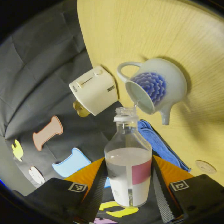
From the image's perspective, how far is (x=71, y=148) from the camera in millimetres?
576

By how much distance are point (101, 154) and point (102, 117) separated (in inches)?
9.80

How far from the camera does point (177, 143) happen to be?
0.22 metres

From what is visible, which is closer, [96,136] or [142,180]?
[142,180]

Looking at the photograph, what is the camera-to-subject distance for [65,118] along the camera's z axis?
630 millimetres

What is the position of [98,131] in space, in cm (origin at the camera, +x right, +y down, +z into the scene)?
(-8.1, 12.9, 58.8)

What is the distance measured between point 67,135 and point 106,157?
57.2cm

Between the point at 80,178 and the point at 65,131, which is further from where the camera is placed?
the point at 65,131

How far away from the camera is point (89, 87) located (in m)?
0.38

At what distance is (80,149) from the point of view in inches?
22.48

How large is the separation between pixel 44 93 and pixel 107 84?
0.39 m

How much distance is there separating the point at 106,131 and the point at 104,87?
0.31 meters

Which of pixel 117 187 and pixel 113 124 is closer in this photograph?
pixel 117 187

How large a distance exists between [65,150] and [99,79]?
526mm

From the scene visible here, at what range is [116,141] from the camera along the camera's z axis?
11.6cm

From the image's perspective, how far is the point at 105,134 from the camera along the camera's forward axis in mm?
581

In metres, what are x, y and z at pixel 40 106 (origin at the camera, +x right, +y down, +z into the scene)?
(-0.432, -0.041, 0.504)

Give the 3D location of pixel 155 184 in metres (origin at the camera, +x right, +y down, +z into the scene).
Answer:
(0.043, 0.091, 0.078)

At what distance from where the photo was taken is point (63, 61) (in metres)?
0.50

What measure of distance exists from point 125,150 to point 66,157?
0.63 metres

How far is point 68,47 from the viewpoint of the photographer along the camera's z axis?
1.580 ft
